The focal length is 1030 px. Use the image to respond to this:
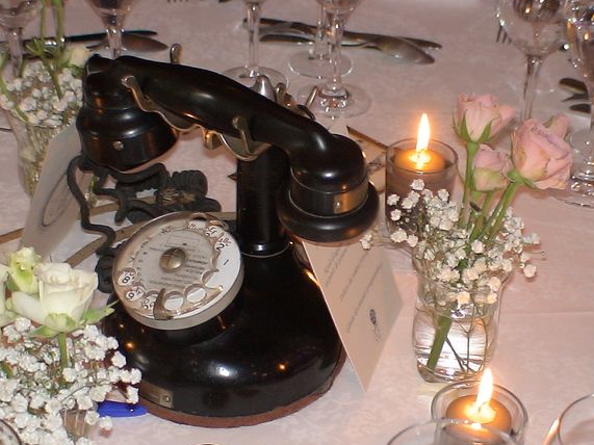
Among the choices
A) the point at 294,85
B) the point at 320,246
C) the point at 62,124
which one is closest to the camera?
the point at 320,246

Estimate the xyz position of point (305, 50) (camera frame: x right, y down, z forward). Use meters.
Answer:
(0.01, -0.25, 1.52)

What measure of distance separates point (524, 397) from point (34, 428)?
0.48m

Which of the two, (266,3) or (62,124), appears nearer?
(62,124)

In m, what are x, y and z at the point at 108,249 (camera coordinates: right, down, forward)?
(-0.19, 0.03, 1.03)

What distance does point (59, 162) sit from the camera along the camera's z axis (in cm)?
96

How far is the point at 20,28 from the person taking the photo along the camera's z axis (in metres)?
1.34

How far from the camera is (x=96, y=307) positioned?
3.38 ft

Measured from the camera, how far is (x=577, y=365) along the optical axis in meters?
0.98

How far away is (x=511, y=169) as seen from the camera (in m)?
0.82

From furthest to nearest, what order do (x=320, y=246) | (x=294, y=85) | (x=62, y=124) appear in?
(x=294, y=85), (x=62, y=124), (x=320, y=246)

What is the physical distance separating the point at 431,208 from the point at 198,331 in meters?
0.23

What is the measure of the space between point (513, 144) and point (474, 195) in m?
0.06

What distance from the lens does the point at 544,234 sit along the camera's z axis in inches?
45.6

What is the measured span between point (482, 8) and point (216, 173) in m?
0.62

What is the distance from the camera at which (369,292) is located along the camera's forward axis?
97 centimetres

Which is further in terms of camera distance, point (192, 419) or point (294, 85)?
point (294, 85)

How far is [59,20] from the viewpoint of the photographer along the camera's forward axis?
1105 mm

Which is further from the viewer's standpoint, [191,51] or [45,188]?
[191,51]

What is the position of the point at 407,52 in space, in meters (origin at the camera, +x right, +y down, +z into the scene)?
(0.16, -0.25, 1.50)

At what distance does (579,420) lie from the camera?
0.69 metres

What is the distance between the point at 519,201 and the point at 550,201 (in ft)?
0.13

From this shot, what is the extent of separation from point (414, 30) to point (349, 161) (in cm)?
86
